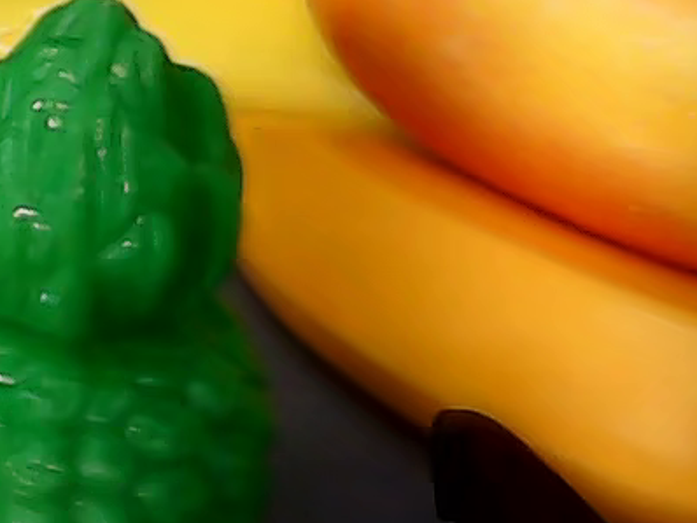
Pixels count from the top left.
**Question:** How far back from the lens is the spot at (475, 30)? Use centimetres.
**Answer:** 12.7 cm.

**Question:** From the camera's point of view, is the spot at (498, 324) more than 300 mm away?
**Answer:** Nope.

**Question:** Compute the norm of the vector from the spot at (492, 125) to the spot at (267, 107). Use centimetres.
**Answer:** 5.7 cm.

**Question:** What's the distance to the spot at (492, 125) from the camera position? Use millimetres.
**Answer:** 132 mm.

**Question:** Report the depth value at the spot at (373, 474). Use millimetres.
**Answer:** 147 mm.

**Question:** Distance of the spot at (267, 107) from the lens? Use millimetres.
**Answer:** 181 mm.

